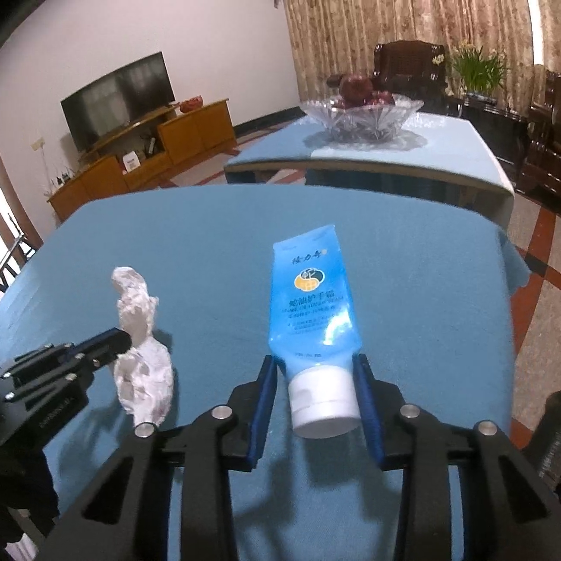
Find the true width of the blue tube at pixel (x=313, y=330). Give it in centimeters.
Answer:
4.4 centimeters
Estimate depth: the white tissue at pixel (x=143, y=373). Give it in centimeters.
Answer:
13.9 centimeters
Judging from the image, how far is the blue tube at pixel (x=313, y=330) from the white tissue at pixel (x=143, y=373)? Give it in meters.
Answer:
0.115 meters
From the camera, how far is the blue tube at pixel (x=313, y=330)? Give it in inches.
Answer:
5.1 inches
